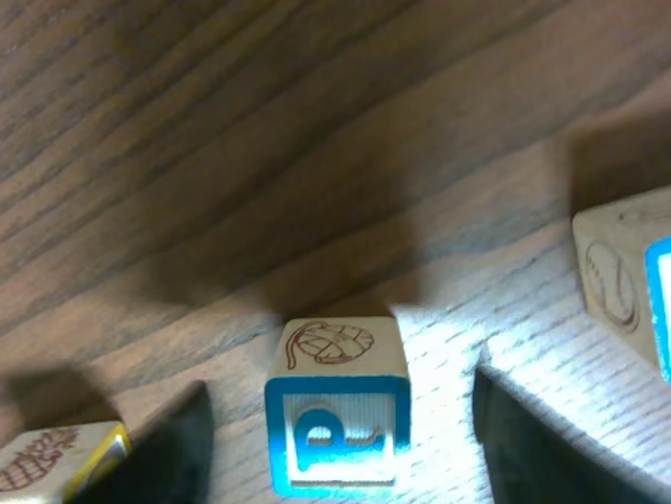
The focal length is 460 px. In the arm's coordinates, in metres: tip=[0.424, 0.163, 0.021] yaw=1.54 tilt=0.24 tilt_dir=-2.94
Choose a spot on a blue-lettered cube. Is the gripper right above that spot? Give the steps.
Blue-lettered cube: pixel (336, 392)
Where the gripper would land: (333, 416)
Error right in the picture ≈ 0.001 m
Error up in the picture ≈ 0.007 m
Picture right, in the arm's axes = (cos(yaw), sin(yaw)) = (cos(1.54), sin(1.54)) = (0.031, 1.000)
Picture up, in the arm's axes = (-sin(yaw), cos(yaw)) = (-1.000, 0.031)
Move = error right × picture right + error up × picture up = 0.001 × (0.031, 1.000) + 0.007 × (-1.000, 0.031) = (-0.007, 0.001) m
Goal = tip + move = (0.424, 0.163) + (-0.007, 0.001) = (0.417, 0.164) m
Length of the move = √((-0.007)² + 0.001²) = 0.007 m
Lined up (within 0.02 m)? 0.007 < 0.02, so yes
